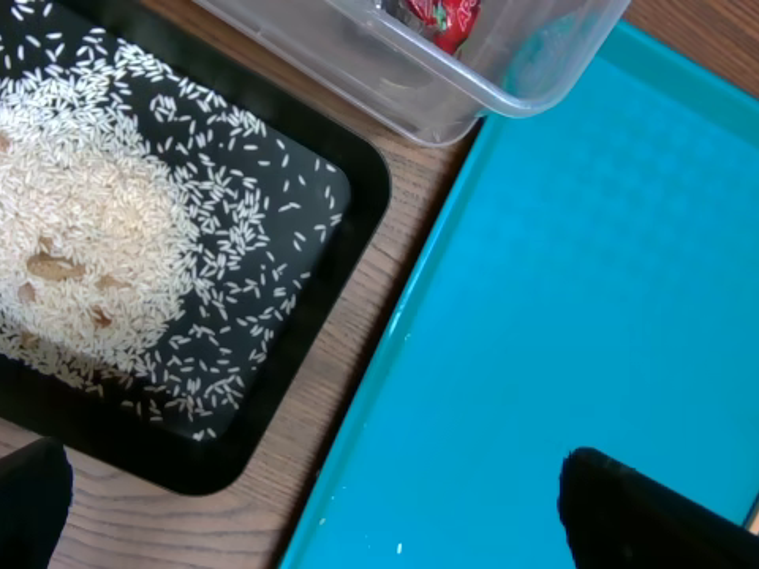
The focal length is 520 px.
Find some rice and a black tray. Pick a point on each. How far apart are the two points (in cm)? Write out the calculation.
Rice: pixel (64, 237), depth ≈ 25.1 cm
Black tray: pixel (225, 454), depth ≈ 26.8 cm
Offset across the image ≈ 13.5 cm
Depth offset = 26.8 - 25.1 = 1.7 cm
Distance = √(offset across the image² + depth offset²) = √(13.5² + 1.7²) = 13.6 cm
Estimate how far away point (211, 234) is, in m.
0.262
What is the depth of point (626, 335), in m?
0.303
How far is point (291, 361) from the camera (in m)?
0.269
